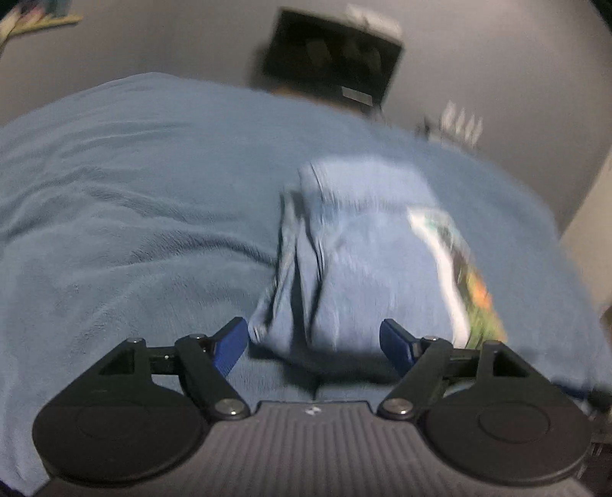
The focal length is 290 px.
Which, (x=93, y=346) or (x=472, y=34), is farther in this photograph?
(x=472, y=34)

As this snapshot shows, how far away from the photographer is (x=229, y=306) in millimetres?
258

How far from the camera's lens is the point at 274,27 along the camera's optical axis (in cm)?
154.5

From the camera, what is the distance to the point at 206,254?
293 millimetres

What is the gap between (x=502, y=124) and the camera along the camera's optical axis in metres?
1.637

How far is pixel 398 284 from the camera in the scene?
0.757 feet

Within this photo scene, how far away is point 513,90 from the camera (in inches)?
57.76

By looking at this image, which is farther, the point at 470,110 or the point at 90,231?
the point at 470,110

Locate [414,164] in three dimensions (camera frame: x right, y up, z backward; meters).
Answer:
(0.346, 0.300, -0.874)

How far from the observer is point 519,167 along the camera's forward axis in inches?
70.01

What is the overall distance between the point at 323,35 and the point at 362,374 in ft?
6.663

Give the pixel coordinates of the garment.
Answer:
(363, 260)

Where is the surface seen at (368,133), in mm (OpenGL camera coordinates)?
(213, 440, -958)

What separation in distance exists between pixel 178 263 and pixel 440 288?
257 millimetres

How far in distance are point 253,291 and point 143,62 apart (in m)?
2.718

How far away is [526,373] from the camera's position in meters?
0.066

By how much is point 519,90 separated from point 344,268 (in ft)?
7.662

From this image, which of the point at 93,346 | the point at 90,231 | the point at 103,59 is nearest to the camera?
the point at 93,346
